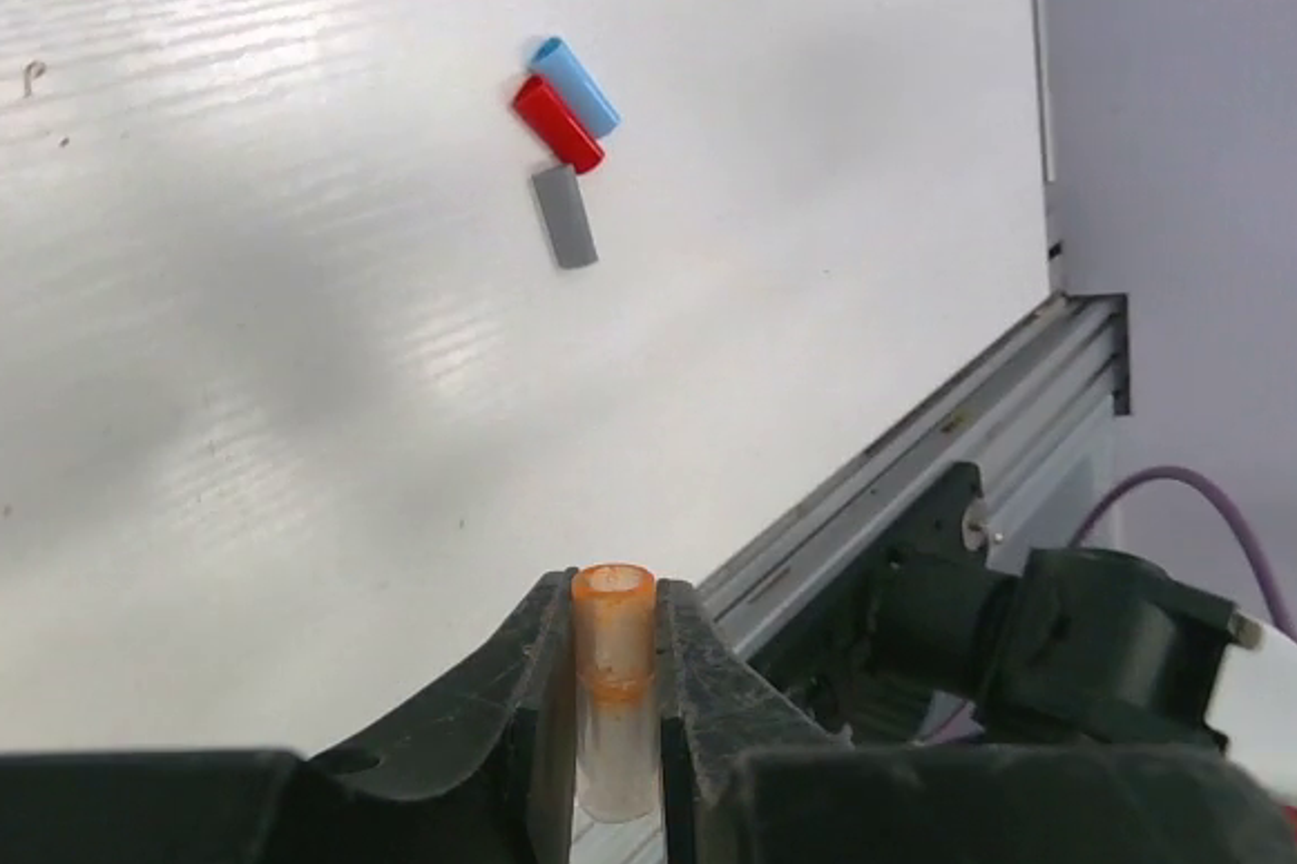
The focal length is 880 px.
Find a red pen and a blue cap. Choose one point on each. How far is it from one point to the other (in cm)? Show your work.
Red pen: at (541, 106), depth ≈ 25.5 cm
Blue cap: at (554, 61), depth ≈ 25.4 cm
Gap in the image plane ≈ 1.3 cm
Depth gap = 25.5 − 25.4 = 0.1 cm
Distance = √(gap in the image plane² + depth gap²) = √(1.3² + 0.1²) = 1.3 cm
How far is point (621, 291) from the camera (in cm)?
29.7
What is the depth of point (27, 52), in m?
0.177
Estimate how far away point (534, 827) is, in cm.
8.7
